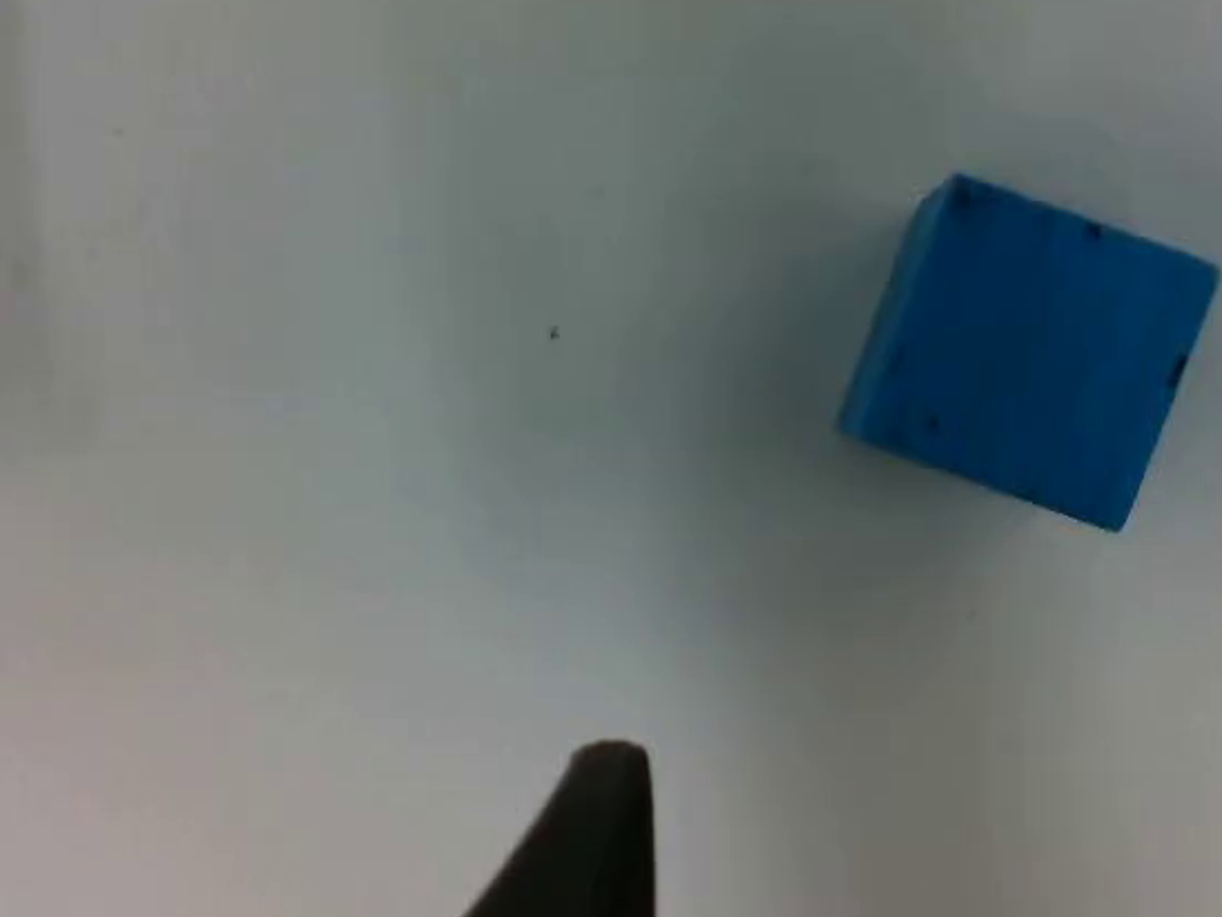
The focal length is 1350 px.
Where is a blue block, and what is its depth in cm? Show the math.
Pixel: (1035, 331)
Edge pixels: (981, 480), (1078, 217)
Size in the image = sqrt((1078 - 981)^2 + (480 - 217)^2) = 280 px
Physical size ≈ 4.8 cm
Depth = focal length * physical size / size in the image = 1350 * 4.8 / 280 = 23.1 cm
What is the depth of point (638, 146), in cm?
28.6
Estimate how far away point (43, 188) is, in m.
0.289
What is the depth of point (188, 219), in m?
0.289
